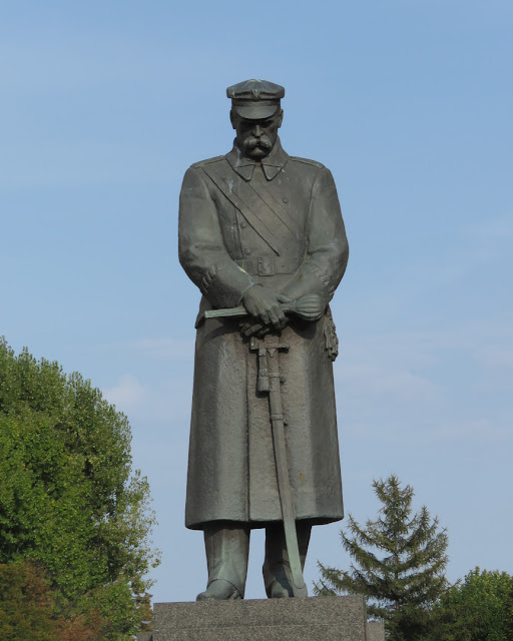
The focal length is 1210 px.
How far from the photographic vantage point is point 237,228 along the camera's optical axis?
973cm

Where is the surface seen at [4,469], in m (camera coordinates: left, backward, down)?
(7.99, -38.44, 4.72)

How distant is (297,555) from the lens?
29.3ft

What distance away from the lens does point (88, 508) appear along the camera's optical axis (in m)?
41.2

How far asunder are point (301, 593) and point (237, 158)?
3565mm

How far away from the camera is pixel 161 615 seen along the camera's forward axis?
28.1 ft

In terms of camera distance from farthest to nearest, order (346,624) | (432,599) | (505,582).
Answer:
(505,582)
(432,599)
(346,624)

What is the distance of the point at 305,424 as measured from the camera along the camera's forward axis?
30.7ft

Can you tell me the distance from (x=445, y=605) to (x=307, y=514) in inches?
2110

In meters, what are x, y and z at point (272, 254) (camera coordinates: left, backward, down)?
(-0.12, -9.64, -0.52)

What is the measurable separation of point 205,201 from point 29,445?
3084cm

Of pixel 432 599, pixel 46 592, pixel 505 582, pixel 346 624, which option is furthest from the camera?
pixel 505 582

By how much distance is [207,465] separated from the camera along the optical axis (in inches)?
368

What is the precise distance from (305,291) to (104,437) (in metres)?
34.2

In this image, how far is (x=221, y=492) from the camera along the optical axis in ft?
30.2

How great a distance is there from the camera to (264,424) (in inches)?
367

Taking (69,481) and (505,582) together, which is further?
(505,582)

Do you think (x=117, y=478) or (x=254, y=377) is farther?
(x=117, y=478)

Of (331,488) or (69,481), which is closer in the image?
(331,488)

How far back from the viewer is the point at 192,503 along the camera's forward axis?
939 centimetres

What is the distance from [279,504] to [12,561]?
3196 centimetres

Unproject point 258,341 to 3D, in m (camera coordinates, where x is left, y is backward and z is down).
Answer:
(-0.01, -9.36, 0.16)

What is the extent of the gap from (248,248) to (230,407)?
4.21ft
